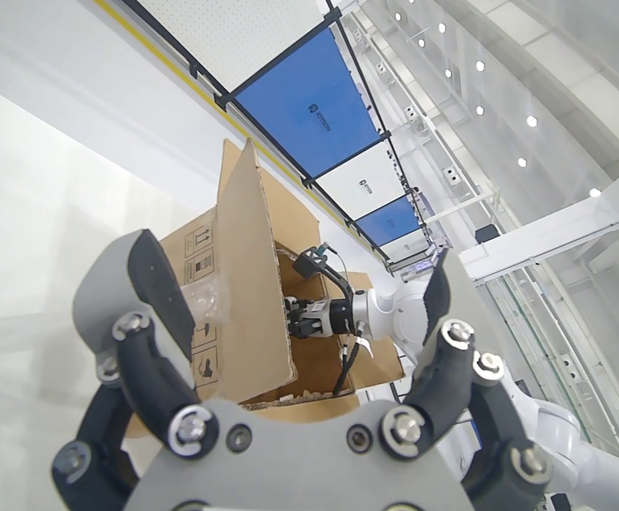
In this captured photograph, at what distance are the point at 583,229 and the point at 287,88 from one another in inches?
185.21

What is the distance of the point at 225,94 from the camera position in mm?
2256

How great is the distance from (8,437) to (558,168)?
673.5 centimetres

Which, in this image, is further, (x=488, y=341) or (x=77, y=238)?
(x=77, y=238)

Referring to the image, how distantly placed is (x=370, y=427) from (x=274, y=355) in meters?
0.151

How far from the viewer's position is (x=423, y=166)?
636.6 centimetres

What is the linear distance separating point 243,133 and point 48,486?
2.619 meters

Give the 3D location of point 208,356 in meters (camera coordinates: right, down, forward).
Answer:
(-0.097, 0.097, 0.276)

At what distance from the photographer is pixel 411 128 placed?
20.846 feet

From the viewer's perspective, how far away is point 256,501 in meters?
0.055

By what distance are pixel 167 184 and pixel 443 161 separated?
21.169 feet

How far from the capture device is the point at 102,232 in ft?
1.259

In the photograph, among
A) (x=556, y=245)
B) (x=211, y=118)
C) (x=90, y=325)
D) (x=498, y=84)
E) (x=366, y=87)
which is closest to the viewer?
(x=90, y=325)

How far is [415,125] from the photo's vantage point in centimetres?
634.6

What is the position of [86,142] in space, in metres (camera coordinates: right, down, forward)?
(-0.919, -0.461, 1.085)

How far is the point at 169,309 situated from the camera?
97 millimetres

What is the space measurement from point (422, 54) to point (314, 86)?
18.718 feet

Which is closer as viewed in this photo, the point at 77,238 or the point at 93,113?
the point at 77,238

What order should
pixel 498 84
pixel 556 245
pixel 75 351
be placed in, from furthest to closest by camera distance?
pixel 498 84, pixel 556 245, pixel 75 351

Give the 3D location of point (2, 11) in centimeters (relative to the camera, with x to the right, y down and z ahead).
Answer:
(-123.3, -97.3, 92.4)

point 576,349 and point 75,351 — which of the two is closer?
point 75,351

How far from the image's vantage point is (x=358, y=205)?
405.2 centimetres

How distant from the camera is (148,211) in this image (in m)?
0.471
